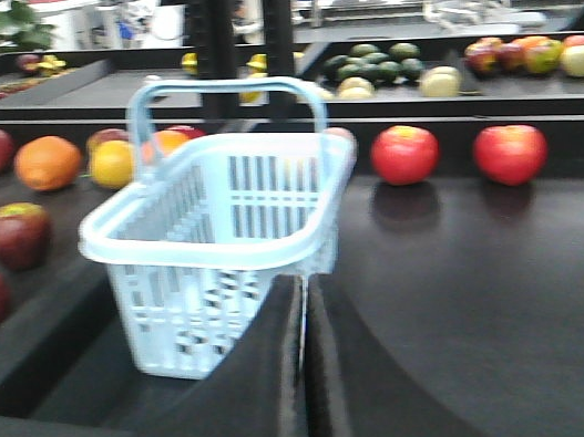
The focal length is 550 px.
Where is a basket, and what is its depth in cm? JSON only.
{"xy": [233, 211], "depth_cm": 67.9}
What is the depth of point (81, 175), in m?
1.001
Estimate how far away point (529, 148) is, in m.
0.788
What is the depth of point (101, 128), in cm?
107.5
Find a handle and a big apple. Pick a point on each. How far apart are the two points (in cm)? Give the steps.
Handle: pixel (140, 122), depth: about 51.1 cm
Big apple: pixel (511, 151), depth: about 78.9 cm
Offset across the image: about 45.1 cm
Depth offset = 78.9 - 51.1 = 27.8 cm
Distance = sqrt(offset across the image^2 + depth offset^2) = sqrt(45.1^2 + 27.8^2) = 53.0 cm
